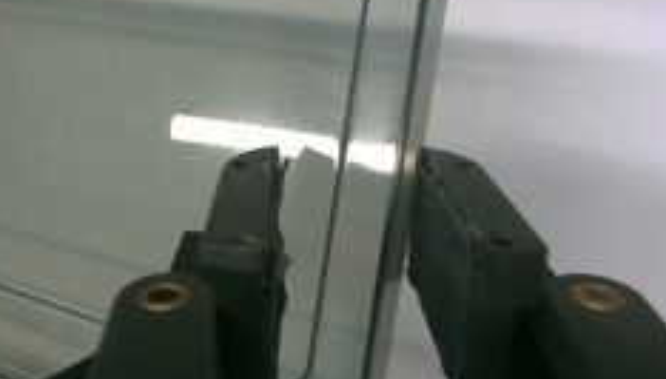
<question>How much depth separates the spot at pixel (214, 143) from the spot at pixel (12, 158)? Measure in inches. Use a full sentence.</question>
<answer>The extra depth of the spot at pixel (12, 158) over the spot at pixel (214, 143) is 0.9 inches.</answer>
<question>Farther one, the spot at pixel (502, 331) or the spot at pixel (115, 12)? Use a full sentence.</question>
<answer>Between the spot at pixel (115, 12) and the spot at pixel (502, 331), the one that lies farther from the camera is the spot at pixel (115, 12).</answer>
<question>What's the length of the vector from the spot at pixel (12, 158) to the spot at pixel (214, 143)? Measure in inches. Use a full sentence.</question>
<answer>The segment joining the spot at pixel (12, 158) and the spot at pixel (214, 143) has a length of 2.5 inches.</answer>
<question>Does the camera see the spot at pixel (81, 4) from a shorter distance than the spot at pixel (311, 27)?</question>
<answer>no</answer>
<question>Depth of the spot at pixel (86, 27) from the viewer? Measure in inches. Use a full sentence.</question>
<answer>The camera's distance to the spot at pixel (86, 27) comes out to 6.2 inches.</answer>
<question>Distance of the spot at pixel (86, 27) relative to the spot at pixel (502, 331)? Measure in inches. Use a full sentence.</question>
<answer>Taking depth into account, the spot at pixel (502, 331) and the spot at pixel (86, 27) are 5.2 inches apart.</answer>
